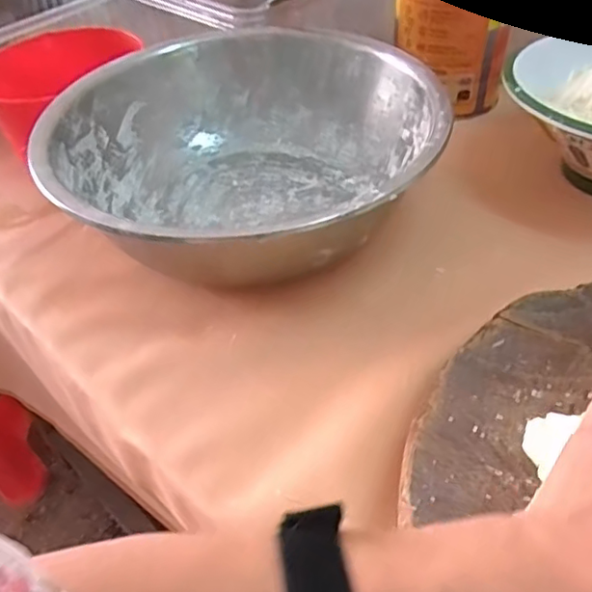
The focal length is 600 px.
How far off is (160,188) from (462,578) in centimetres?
51.1

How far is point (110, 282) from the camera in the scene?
0.517 meters

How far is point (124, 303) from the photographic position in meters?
0.500

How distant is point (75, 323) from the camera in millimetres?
488

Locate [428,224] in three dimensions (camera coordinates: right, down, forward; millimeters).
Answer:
(119, -65, 538)

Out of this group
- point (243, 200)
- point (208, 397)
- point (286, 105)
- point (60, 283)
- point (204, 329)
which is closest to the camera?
point (208, 397)

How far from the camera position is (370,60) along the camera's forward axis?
57.6cm

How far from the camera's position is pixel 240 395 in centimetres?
41.8

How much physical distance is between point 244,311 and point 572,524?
1.043 feet

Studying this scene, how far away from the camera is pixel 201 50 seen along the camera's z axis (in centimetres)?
61.7

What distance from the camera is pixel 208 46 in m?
0.618

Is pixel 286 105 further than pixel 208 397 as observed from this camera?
Yes

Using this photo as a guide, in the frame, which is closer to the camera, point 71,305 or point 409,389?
point 409,389

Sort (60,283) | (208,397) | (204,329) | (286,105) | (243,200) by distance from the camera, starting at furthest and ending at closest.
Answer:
1. (286,105)
2. (243,200)
3. (60,283)
4. (204,329)
5. (208,397)

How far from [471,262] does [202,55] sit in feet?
1.149

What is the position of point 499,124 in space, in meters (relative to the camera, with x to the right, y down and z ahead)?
(0.231, -0.194, 0.676)

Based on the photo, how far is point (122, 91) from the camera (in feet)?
1.939

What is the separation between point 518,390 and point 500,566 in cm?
18.9

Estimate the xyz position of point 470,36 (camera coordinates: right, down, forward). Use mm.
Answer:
(183, -271, 623)

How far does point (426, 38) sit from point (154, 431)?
0.490 m

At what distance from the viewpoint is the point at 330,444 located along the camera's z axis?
38.7 centimetres

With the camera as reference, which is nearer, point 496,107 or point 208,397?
point 208,397

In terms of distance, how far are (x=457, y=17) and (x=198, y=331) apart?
0.423 meters
